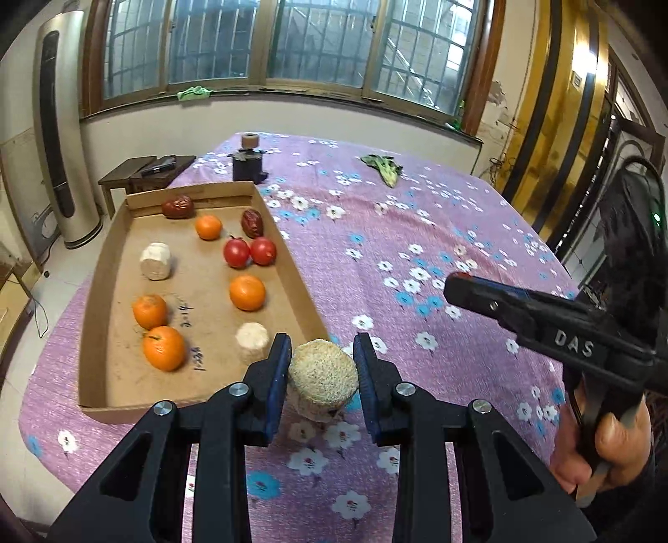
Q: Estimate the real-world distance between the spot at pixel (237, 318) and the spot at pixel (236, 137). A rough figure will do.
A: 0.65 metres
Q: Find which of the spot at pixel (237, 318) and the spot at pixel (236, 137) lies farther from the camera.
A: The spot at pixel (236, 137)
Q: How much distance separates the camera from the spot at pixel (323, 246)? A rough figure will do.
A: 0.34 metres
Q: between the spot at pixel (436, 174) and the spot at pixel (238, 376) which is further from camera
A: The spot at pixel (436, 174)
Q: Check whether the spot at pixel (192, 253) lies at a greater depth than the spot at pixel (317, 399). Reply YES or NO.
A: YES
